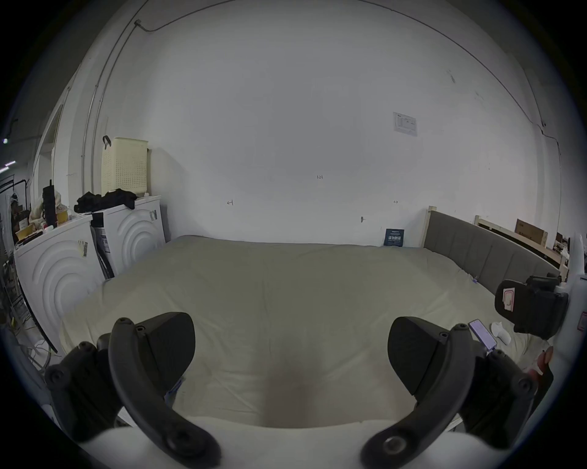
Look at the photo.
Could you check if the point at (x=403, y=189) is closer to the camera than 200 cm? Answer yes or no.

yes

How far is the point at (x=328, y=325) away from the point at (x=203, y=315)? A rough figure will do.

approx. 41 cm

the depth at the point at (x=433, y=230)? A rough figure will do.

approx. 105 cm

Let me check the distance from the point at (x=325, y=267) to the point at (x=415, y=249). A rough figure will do.

approx. 78 cm

